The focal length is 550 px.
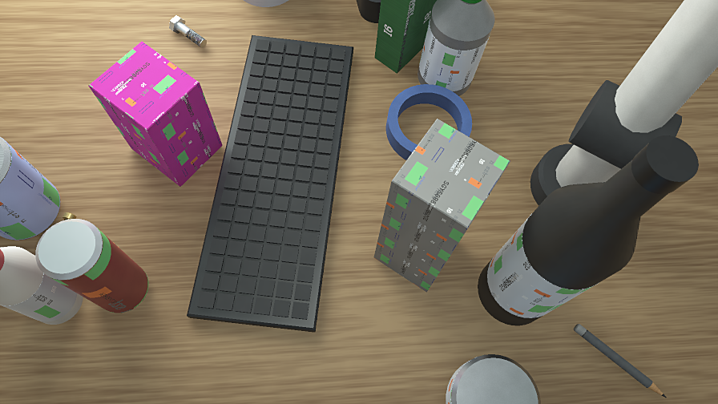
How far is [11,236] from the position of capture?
0.572 meters

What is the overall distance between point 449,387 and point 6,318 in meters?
0.449

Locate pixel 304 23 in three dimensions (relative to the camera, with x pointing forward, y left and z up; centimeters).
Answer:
(72.0, 7.2, 23.4)

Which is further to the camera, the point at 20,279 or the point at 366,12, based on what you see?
the point at 366,12

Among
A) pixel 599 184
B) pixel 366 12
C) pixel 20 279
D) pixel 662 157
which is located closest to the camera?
pixel 662 157

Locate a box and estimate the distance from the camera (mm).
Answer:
[159,112], 513 mm

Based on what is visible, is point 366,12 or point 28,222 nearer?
point 28,222

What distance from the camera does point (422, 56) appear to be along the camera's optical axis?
2.158 ft

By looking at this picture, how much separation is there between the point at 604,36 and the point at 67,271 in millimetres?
694

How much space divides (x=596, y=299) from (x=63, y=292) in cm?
54.2

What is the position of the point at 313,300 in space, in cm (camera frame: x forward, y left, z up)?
(56.1, 4.6, -10.0)

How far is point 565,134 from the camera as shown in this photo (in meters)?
0.671

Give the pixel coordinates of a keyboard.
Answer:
(276,188)

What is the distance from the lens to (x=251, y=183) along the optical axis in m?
0.607

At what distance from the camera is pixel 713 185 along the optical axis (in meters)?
0.652

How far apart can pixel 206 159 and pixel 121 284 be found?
18.2 cm

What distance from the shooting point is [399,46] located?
2.133ft

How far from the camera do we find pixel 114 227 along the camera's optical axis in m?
0.597

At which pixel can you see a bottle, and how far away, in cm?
(581,235), 38.4 cm

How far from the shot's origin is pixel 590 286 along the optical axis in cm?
43.4
